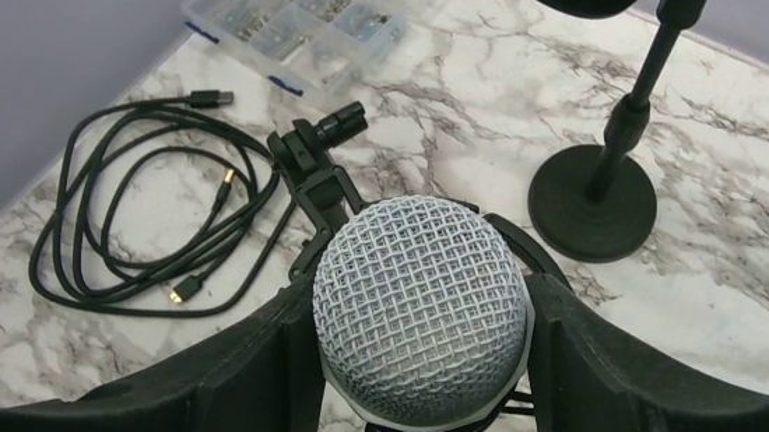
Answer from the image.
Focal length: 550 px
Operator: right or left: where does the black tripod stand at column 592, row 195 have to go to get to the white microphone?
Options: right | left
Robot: left
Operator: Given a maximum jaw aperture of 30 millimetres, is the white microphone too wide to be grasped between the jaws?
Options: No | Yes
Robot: Yes
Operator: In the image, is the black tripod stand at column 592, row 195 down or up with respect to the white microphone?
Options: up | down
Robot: up
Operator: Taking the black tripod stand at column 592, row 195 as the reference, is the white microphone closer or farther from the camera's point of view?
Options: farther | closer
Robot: closer
